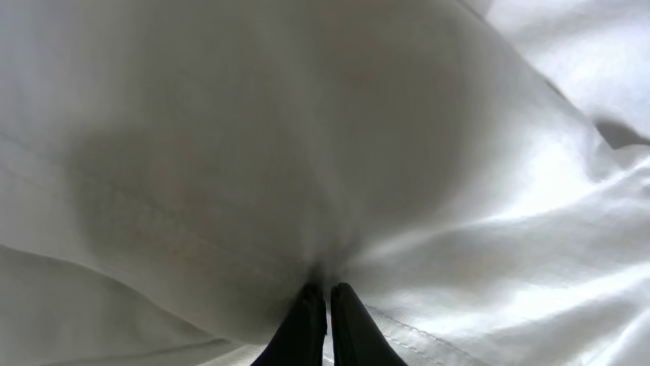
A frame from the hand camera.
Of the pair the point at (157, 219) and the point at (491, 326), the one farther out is the point at (491, 326).
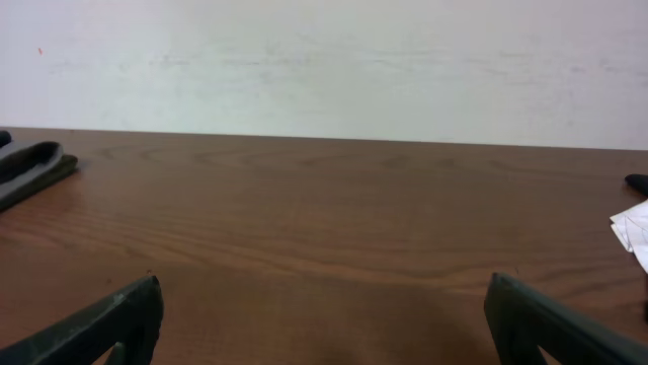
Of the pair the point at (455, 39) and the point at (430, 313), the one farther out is the point at (455, 39).
